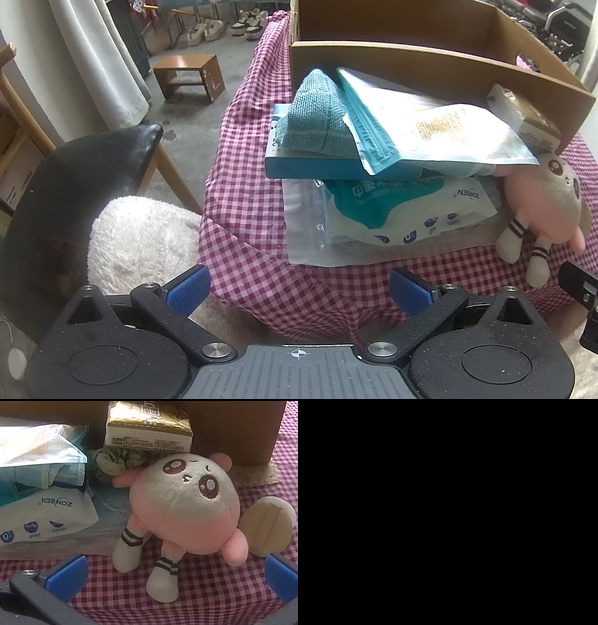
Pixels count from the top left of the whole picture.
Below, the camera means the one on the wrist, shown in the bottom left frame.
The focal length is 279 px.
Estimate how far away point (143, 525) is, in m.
0.22
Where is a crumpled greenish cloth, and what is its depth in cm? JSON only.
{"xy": [117, 458], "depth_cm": 24.2}
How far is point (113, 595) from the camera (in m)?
0.21
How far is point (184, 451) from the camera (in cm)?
23.5
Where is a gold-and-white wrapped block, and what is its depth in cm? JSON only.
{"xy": [150, 425], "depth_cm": 21.9}
